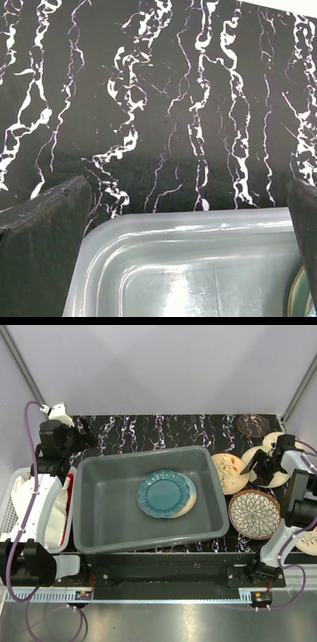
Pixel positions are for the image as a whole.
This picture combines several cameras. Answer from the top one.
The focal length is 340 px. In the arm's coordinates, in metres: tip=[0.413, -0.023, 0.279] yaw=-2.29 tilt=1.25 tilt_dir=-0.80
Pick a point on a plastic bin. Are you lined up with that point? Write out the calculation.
Plastic bin: pixel (203, 227)
Spot straight below the gripper: (153, 223)
Gap right in the image ≈ 0.039 m
Gap up in the image ≈ 0.000 m
Image right, in the arm's axes = (cos(yaw), sin(yaw)) = (cos(-2.29), sin(-2.29)) = (-0.659, -0.752)
Image up, in the arm's axes = (-sin(yaw), cos(yaw)) = (0.752, -0.659)
Move = gap right * image right + gap up * image up = 0.039 * (-0.659, -0.752) + 0.000 * (0.752, -0.659) = (-0.026, -0.029) m
Target = tip + move = (0.413, -0.023) + (-0.026, -0.029) = (0.387, -0.052) m
Distance to move = sqrt((-0.026)^2 + (-0.029)^2) = 0.039 m
Lined up (within 0.02 m)? 0.039 >= 0.02, so no
